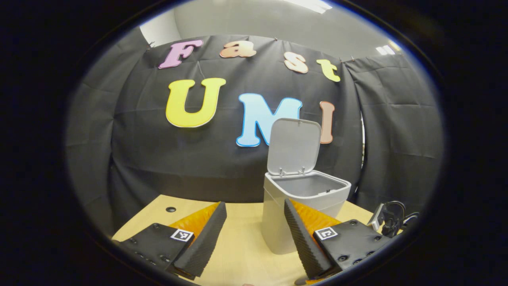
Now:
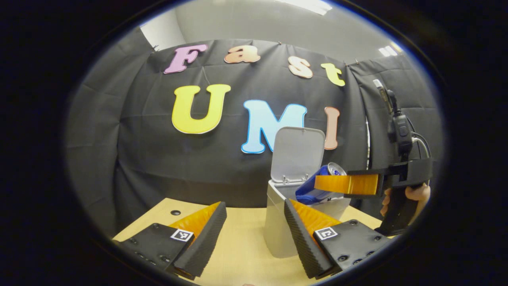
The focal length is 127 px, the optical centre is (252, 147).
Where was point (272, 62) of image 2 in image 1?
[268, 57]
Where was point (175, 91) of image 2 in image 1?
[170, 85]
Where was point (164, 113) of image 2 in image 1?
[158, 108]
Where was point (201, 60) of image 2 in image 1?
[197, 54]
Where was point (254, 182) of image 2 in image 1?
[250, 176]
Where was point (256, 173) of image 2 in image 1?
[252, 166]
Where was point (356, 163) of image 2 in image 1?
[351, 159]
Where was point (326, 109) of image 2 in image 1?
[321, 103]
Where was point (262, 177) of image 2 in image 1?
[258, 170]
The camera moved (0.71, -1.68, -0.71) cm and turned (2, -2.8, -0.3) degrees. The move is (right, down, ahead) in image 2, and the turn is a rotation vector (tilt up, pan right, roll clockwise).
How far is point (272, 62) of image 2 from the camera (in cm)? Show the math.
In image 1: (268, 57)
Lens distortion: too large to triangulate
Depth ≈ 75.4 cm
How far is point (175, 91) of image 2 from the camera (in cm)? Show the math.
In image 1: (170, 85)
Lens distortion: too large to triangulate
Depth ≈ 69.8 cm
